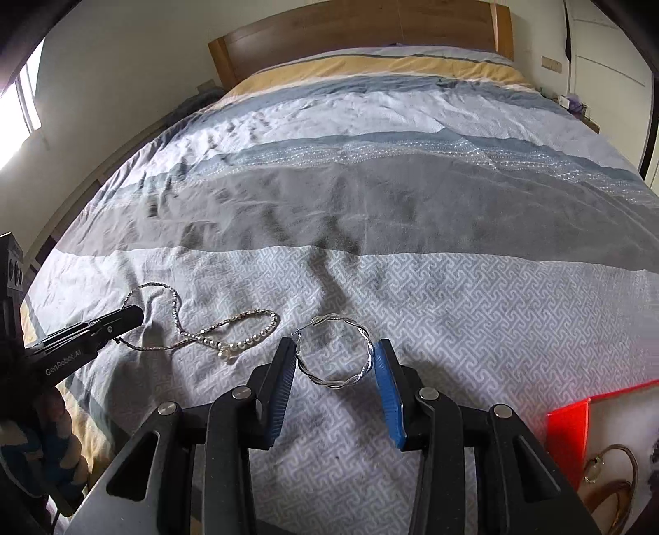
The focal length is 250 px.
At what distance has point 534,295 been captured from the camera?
0.124 m

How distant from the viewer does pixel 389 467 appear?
0.095 meters

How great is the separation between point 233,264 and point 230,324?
54mm

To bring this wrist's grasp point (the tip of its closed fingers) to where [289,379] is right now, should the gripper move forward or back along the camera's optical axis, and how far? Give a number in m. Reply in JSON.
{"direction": "back", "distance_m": 0.028}

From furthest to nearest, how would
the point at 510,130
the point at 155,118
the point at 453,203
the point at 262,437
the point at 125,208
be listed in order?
the point at 155,118
the point at 125,208
the point at 510,130
the point at 453,203
the point at 262,437

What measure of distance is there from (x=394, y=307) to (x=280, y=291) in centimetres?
7.7

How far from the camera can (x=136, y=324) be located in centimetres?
16.6

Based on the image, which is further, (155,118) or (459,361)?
(155,118)

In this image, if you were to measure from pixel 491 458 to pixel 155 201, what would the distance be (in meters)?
0.501

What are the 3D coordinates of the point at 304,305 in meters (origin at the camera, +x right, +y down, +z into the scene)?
(-0.020, 0.016, 0.160)

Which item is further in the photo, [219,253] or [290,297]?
[219,253]

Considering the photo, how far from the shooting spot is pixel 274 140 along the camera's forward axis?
384 millimetres

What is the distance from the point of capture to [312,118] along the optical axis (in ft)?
1.429

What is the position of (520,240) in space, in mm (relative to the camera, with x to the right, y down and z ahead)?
(139, -30, 153)

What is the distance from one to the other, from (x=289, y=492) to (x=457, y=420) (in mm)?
96

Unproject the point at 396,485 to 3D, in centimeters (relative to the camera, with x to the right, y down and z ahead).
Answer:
(2.8, 9.6, 8.8)

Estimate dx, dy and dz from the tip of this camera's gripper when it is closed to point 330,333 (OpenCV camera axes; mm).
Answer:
(-4, -6, 17)

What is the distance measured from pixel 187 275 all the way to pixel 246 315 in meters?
0.083

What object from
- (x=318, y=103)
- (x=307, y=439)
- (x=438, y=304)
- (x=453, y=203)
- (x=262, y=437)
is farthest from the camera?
(x=318, y=103)

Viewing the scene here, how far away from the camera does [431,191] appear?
0.208m

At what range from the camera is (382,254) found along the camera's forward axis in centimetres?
17.2

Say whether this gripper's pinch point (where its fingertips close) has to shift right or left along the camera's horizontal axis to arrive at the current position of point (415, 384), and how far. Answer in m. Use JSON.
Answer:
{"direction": "right", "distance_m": 0.029}

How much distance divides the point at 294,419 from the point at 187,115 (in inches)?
73.65

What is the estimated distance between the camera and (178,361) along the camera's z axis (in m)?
0.153

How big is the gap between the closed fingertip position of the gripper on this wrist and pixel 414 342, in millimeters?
42

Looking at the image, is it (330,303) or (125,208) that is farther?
(125,208)

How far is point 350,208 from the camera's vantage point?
0.213 metres
